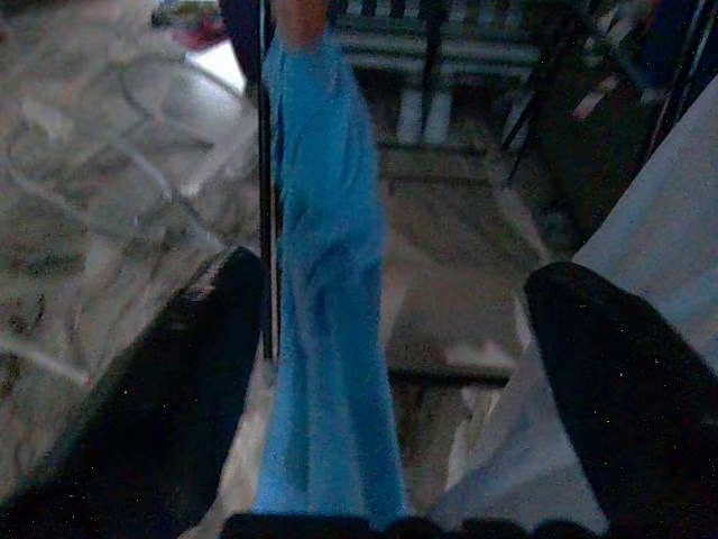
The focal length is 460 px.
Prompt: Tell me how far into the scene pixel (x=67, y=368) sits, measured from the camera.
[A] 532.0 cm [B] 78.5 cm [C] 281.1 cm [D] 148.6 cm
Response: B

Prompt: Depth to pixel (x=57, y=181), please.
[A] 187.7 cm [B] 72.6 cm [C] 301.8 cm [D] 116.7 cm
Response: D

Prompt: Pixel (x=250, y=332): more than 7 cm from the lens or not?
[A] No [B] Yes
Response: B

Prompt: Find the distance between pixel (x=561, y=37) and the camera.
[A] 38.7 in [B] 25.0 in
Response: A

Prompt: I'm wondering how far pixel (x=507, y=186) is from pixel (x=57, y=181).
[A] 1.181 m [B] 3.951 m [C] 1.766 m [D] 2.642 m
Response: A

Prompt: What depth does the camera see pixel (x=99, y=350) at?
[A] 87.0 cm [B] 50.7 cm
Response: A

